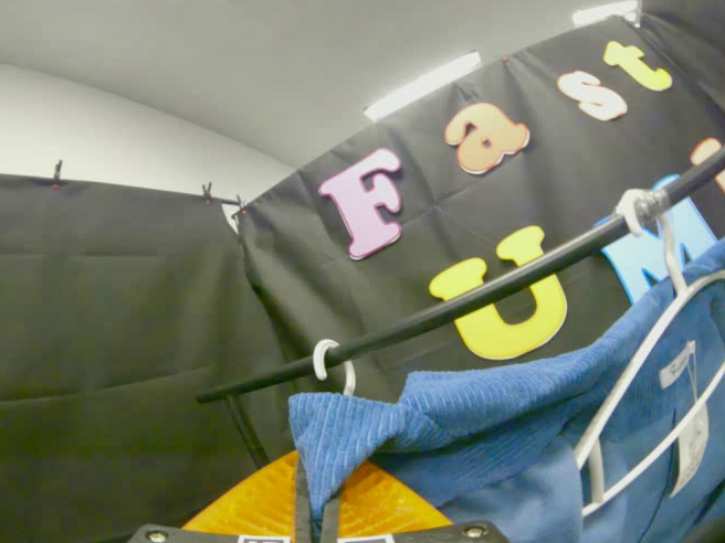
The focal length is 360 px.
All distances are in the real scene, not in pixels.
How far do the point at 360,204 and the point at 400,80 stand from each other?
191.7 cm

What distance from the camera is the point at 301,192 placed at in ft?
3.957

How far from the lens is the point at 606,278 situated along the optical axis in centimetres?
72.0

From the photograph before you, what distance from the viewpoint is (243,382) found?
0.355 metres

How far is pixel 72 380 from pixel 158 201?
0.792 meters

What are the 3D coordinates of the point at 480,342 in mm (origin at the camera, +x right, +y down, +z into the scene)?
(304, 204, 852)

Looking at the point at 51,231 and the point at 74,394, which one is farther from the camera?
the point at 51,231

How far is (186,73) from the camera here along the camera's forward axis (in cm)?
169.2

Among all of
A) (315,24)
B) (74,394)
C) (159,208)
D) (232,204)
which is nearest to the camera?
(74,394)

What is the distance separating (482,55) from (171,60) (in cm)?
224.4

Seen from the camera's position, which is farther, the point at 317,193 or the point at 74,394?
the point at 317,193

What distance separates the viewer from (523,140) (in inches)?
34.71

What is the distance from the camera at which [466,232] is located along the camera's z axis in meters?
0.929

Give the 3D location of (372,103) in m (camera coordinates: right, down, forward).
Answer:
(0.130, -1.518, 2.531)

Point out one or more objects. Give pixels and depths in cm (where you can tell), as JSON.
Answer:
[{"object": "black rail", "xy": [484, 288], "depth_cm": 26.4}, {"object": "blue corduroy shirt", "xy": [484, 415]}, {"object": "white hanger", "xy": [661, 360]}]

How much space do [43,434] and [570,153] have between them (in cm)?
146.9

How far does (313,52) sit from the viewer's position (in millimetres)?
1901

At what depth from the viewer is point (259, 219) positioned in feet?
4.132
